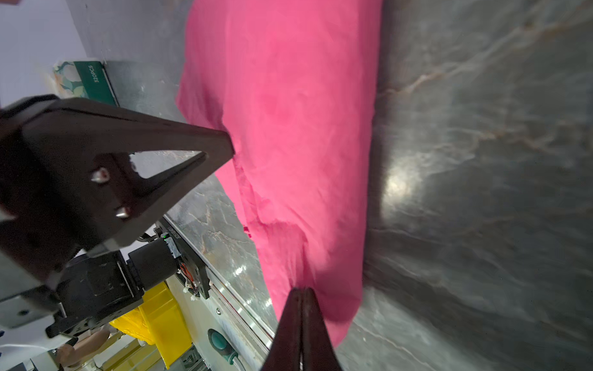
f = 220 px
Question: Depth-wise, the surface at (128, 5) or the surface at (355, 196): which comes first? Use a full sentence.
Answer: Checking the surface at (128, 5) against the surface at (355, 196), the one with less depth is the surface at (355, 196).

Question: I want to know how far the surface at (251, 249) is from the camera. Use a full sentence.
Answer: The camera is separated from the surface at (251, 249) by 17.6 cm.

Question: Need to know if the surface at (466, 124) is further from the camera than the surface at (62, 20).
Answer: no

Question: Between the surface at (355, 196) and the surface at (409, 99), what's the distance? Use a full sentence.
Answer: A straight line from the surface at (355, 196) to the surface at (409, 99) would be 3.4 cm long.

